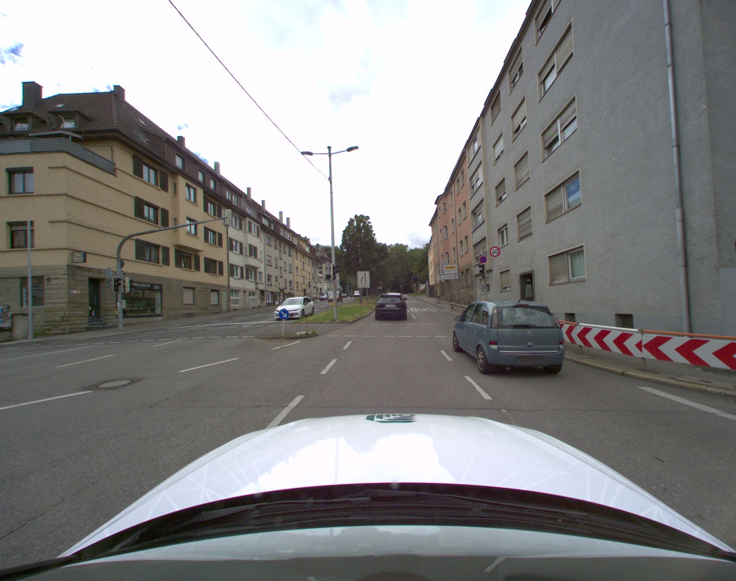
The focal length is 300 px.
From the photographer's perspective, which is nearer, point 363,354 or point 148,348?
point 363,354

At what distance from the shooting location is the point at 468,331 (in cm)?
748

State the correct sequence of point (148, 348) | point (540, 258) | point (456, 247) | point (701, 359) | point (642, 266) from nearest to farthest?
point (701, 359) → point (642, 266) → point (148, 348) → point (540, 258) → point (456, 247)

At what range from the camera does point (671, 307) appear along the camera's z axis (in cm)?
702

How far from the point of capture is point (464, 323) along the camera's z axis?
25.9ft

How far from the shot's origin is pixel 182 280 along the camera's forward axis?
27.2 m

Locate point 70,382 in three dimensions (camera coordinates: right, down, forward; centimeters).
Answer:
(-578, 179, 623)

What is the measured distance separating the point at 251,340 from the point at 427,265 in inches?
2629

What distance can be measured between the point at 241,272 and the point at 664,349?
38.3 m

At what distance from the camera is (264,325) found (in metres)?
16.9

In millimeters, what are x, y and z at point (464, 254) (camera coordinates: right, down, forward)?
(9020, -3299, 27498)

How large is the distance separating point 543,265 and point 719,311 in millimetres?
7617

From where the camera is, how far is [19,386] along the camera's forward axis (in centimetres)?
614

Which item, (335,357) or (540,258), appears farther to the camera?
(540,258)

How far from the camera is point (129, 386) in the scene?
5.87 metres

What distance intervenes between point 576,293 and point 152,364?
44.4 ft

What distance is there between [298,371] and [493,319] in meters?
4.30

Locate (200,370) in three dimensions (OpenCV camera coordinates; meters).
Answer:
(-3.72, 1.78, 6.96)

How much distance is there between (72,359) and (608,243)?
16192 millimetres

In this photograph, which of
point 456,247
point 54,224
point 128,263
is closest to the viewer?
point 54,224

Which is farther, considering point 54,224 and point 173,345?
point 54,224

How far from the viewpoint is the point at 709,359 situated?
519 cm

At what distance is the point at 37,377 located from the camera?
269 inches
